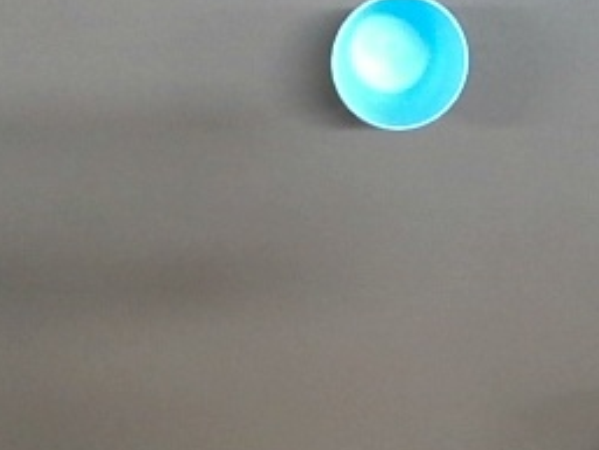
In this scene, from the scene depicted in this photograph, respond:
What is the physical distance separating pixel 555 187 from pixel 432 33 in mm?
140

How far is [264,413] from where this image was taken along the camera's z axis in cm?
64.8

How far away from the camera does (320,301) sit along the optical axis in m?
0.626

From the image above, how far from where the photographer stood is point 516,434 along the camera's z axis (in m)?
0.649

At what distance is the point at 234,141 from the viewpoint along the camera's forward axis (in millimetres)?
598

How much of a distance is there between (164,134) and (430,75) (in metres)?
0.178

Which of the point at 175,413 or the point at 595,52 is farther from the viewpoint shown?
the point at 175,413

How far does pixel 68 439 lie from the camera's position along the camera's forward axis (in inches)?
25.85

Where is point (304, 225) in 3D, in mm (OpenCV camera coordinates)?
(4, 0, 611)

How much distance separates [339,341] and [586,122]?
0.224m

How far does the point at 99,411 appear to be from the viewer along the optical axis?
0.650 meters

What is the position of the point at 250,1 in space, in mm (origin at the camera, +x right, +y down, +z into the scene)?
(-31, -143, 575)

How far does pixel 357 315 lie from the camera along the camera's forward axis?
0.628 meters

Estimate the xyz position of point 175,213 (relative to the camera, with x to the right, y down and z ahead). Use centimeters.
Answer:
(-8.2, -0.8, 61.1)

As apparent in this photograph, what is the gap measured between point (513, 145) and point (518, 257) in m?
0.078

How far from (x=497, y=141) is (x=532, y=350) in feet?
0.501

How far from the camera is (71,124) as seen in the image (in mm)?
597

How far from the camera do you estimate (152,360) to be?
25.15 inches

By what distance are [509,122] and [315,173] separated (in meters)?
0.132
